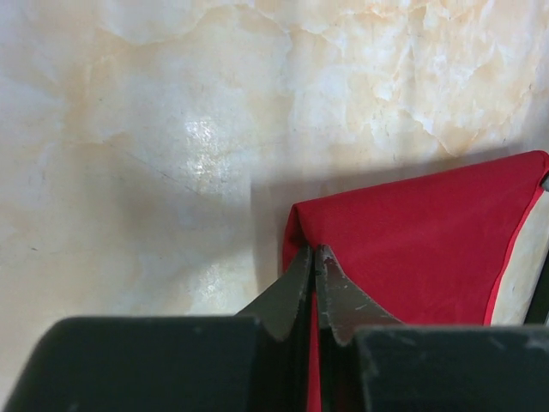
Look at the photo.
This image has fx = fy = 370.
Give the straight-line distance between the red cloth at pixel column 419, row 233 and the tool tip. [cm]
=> 8.4 centimetres
